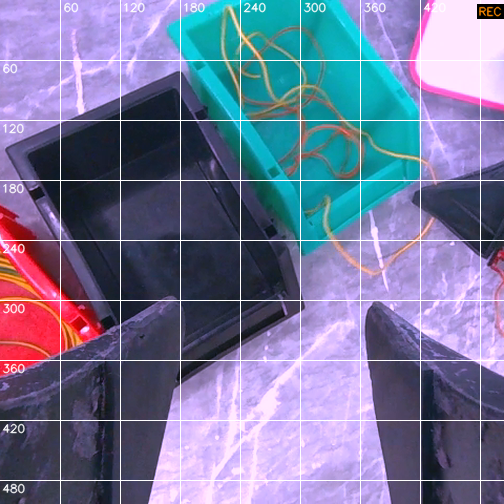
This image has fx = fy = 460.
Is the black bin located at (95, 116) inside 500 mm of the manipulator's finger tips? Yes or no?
Yes.
